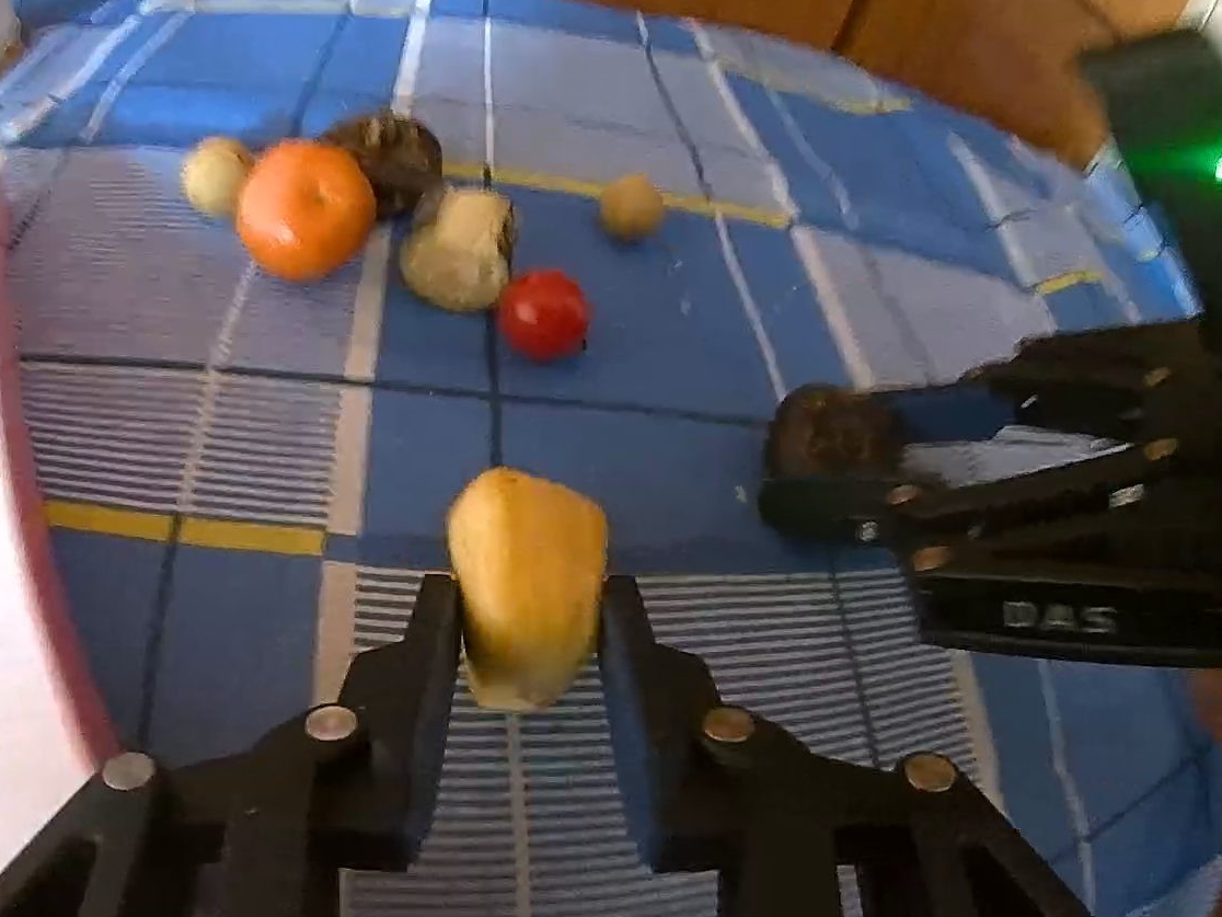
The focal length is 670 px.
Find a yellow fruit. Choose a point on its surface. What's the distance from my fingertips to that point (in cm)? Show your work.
Where the fingertips would meet: at (523, 593), depth ~ 13.1 cm
Yellow fruit: at (527, 541), depth ~ 11.1 cm
Forward = object depth - fingertip depth = 11.1 - 13.1 = -2.0 cm
Right of the fingertips ~ 0.1 cm
Down from the fingertips ~ -1.4 cm
Distance = sqrt(forward**2 + right**2 + down**2) = sqrt((-2.0)**2 + 0.1**2 + (-1.4)**2) = 2.4 cm
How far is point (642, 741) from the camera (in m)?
0.076
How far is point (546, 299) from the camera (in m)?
0.186
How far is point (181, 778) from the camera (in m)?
0.067
